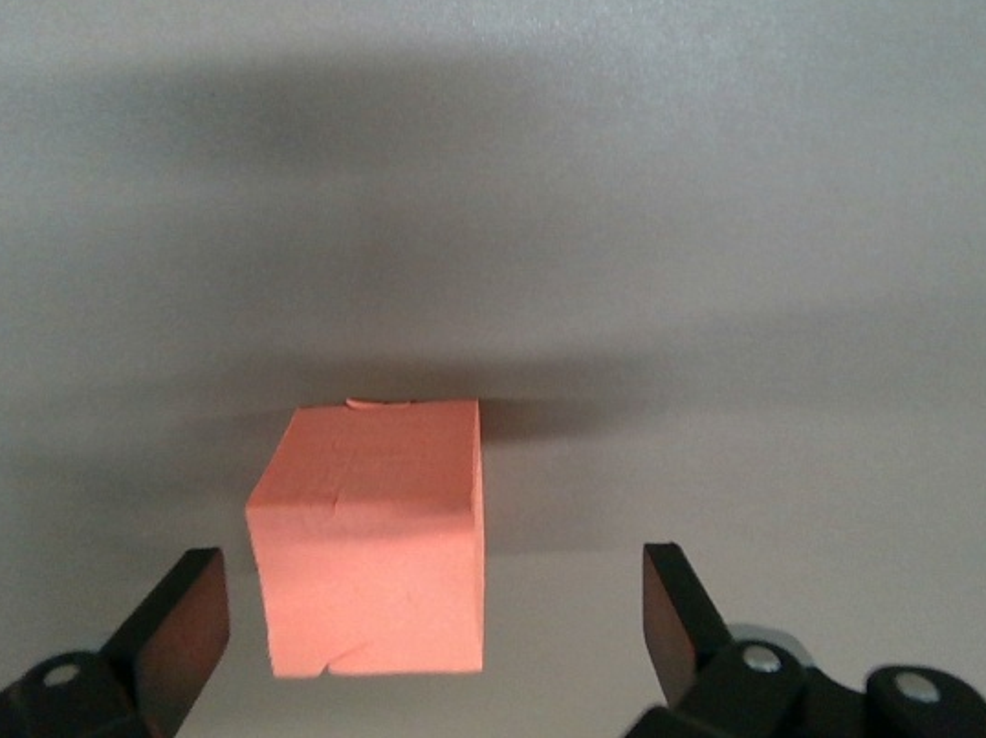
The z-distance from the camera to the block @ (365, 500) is 0.19 meters.
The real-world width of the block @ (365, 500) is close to 0.06 meters.
